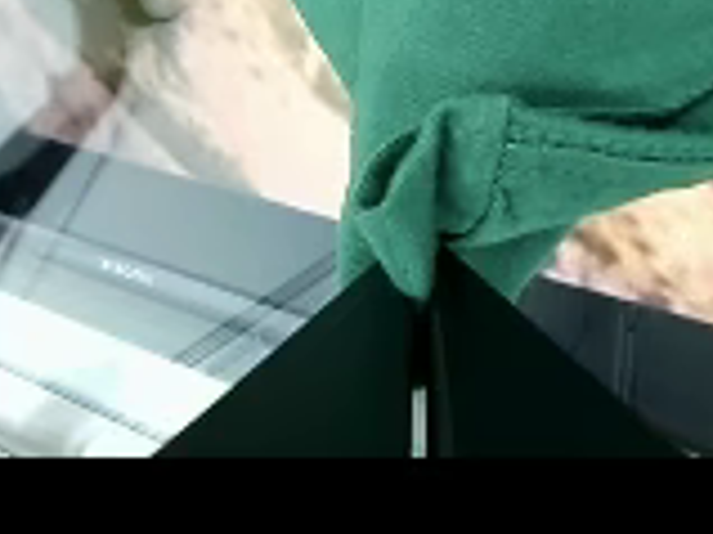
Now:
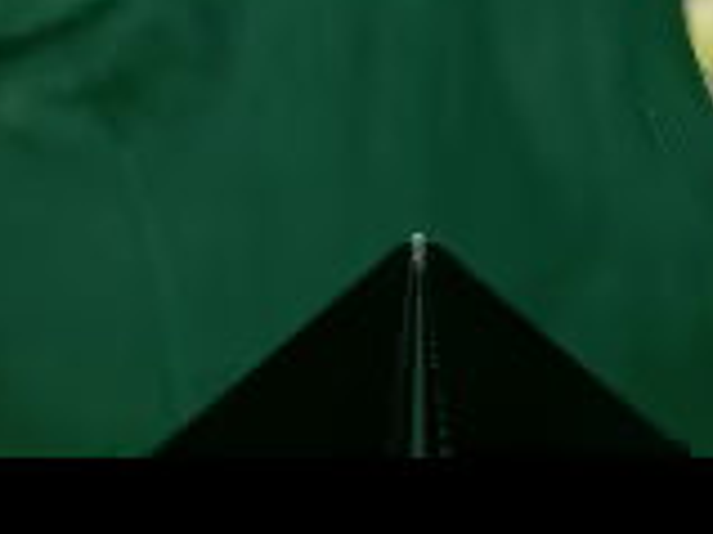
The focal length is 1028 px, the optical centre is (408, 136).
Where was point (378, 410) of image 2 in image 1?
on the gripper
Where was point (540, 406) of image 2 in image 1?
on the gripper
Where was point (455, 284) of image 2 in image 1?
on the gripper
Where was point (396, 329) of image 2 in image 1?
on the gripper
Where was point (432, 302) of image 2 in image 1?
on the gripper
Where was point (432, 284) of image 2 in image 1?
on the gripper
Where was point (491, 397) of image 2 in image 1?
on the gripper
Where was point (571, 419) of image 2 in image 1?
on the gripper
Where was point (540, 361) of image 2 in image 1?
on the gripper
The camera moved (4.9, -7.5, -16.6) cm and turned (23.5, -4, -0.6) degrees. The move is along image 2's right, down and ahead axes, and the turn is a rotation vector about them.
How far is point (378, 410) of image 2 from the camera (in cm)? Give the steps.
Same point in image 1: it moves with the camera, so can't triangulate
Depth ≈ 11.2 cm
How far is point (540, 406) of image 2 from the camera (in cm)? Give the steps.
Same point in image 1: it moves with the camera, so can't triangulate
Depth ≈ 10.9 cm
